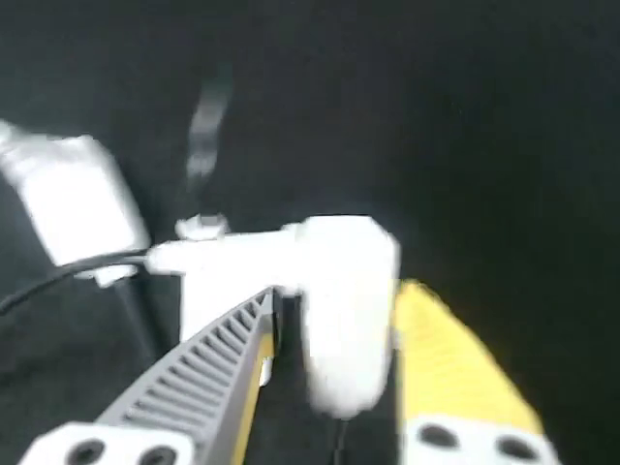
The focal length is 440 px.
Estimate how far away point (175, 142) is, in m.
0.18
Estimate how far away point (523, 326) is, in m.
0.17
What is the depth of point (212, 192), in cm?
18.0
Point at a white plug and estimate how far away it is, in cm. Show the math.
Position in the image: (68, 181)
Opposite edges: (27, 210), (113, 161)
Size in the image = sqrt((113 - 27)^2 + (210 - 161)^2) = 99 px
Actual size ≈ 3.5 cm
Depth = focal length * actual size / size in the image = 440 * 3.5 / 99 = 15.6 cm
